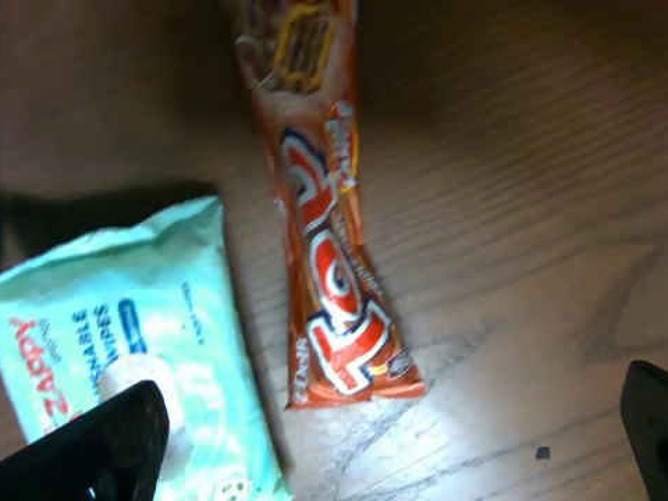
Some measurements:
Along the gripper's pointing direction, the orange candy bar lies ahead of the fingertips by 6 cm.
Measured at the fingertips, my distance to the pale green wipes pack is 9 cm.
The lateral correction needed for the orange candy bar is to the left.
